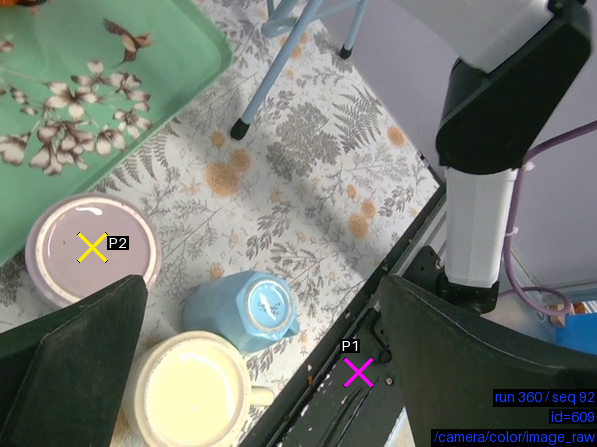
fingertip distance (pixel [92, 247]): 22.2 cm
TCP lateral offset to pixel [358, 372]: 11.6 cm to the right
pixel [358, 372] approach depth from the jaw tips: 10.7 cm
